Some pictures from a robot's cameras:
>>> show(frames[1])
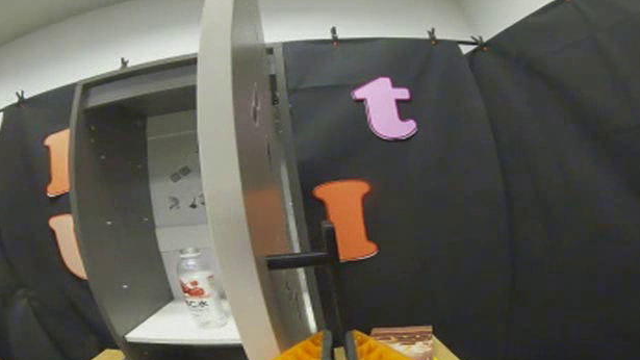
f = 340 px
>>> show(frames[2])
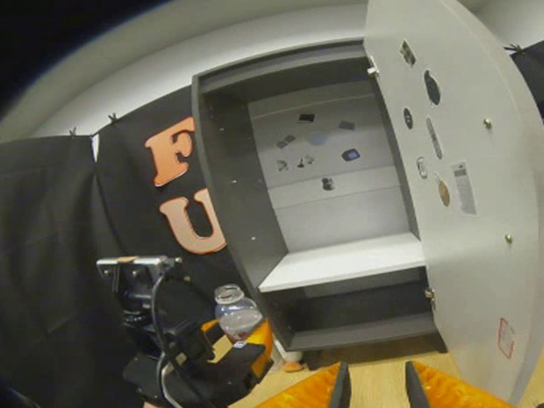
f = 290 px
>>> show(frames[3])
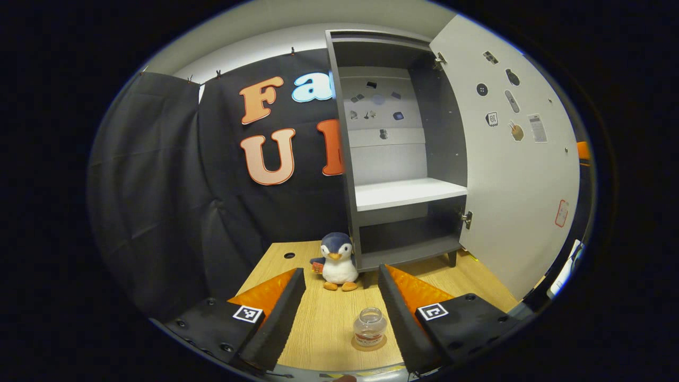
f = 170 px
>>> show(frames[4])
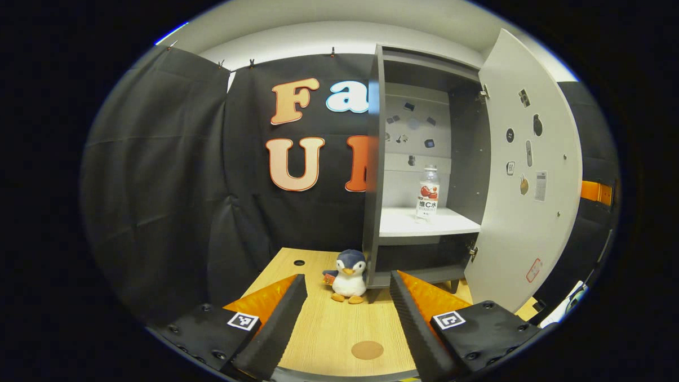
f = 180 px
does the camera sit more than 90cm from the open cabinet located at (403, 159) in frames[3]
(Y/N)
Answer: N
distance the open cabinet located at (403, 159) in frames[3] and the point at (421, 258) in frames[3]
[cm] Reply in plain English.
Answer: Going straight from the open cabinet located at (403, 159) in frames[3] to the point at (421, 258) in frames[3] covers 44.2cm.
